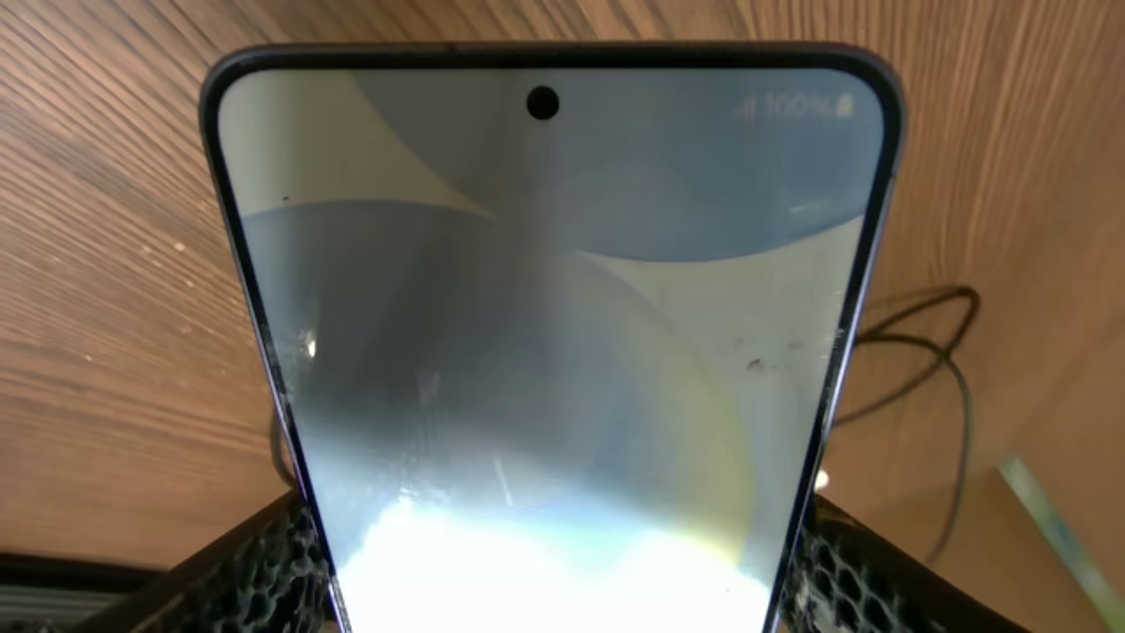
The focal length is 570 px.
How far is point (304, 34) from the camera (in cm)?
15.4
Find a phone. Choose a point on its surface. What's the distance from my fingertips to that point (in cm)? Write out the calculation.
Where the fingertips would meet: at (558, 519), depth ≈ 9.5 cm
Phone: at (552, 227), depth ≈ 6.7 cm
Forward = object depth - fingertip depth = 6.7 - 9.5 = -2.8 cm
Right of the fingertips ≈ 0.0 cm
Down from the fingertips ≈ -4.4 cm
Distance = √(forward² + right² + down²) = √((-2.8)² + 0.0² + (-4.4)²) = 5.2 cm
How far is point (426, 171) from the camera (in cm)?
6.5
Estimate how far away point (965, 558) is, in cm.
78.7
